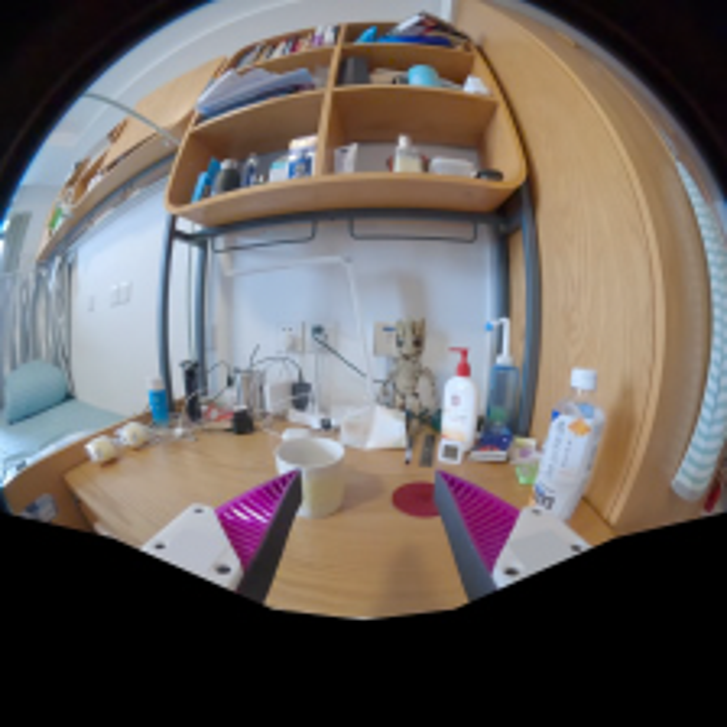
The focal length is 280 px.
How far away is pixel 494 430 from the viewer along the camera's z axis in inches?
20.25

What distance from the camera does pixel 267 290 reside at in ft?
2.437

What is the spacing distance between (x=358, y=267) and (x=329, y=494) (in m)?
0.573

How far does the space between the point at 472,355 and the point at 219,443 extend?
64.4 centimetres

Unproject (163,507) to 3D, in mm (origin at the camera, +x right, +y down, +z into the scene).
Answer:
(-279, 202, 274)

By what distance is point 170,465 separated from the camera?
0.389 m

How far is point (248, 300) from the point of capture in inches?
29.61

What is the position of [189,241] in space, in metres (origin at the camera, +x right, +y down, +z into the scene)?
(-0.488, -0.334, 0.624)

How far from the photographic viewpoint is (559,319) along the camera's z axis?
419mm

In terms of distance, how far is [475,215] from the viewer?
0.553 metres

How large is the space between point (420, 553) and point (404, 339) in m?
0.406

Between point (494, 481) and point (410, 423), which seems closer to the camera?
point (494, 481)

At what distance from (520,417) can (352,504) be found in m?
0.393

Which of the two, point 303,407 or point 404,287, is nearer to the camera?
point 303,407

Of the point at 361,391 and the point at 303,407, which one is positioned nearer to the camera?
the point at 303,407

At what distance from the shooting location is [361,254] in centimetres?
71.0

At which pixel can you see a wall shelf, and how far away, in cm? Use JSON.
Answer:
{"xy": [342, 131], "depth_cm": 54.7}

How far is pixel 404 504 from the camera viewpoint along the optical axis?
347mm
